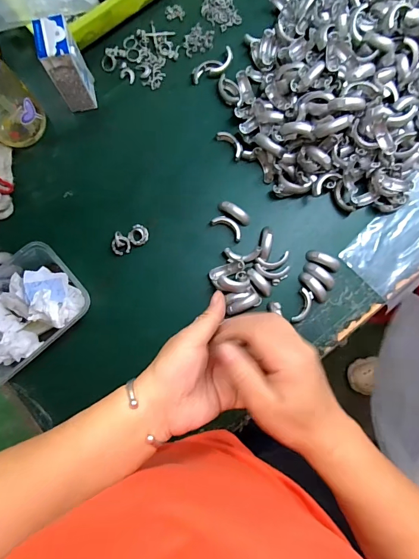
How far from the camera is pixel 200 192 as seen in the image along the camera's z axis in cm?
53.3

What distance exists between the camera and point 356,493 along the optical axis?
0.268 metres

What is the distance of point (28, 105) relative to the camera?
47.0 cm

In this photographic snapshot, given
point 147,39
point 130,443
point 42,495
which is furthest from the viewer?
point 147,39

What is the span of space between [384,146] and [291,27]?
233mm

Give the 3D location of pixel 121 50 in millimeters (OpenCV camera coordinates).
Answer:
(-132, -341, 537)

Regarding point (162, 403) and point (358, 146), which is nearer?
point (162, 403)

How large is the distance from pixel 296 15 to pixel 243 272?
0.392m

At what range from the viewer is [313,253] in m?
0.503

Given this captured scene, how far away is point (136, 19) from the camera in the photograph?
55.5 cm

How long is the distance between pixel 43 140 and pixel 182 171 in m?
0.209

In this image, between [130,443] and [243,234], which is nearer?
[130,443]

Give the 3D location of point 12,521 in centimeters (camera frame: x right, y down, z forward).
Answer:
(-12.8, 15.6, 23.3)

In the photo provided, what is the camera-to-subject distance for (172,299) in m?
0.517

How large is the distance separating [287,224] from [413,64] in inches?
10.39

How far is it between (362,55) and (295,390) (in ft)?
1.507

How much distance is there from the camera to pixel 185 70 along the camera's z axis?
0.545 metres

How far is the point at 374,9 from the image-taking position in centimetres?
47.9

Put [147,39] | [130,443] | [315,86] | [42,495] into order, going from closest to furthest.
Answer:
[42,495]
[130,443]
[315,86]
[147,39]

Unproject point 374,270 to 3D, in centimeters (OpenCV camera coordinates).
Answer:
(23.4, -1.3, 51.2)

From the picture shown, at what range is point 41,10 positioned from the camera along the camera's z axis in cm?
48.9

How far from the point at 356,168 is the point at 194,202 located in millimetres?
232
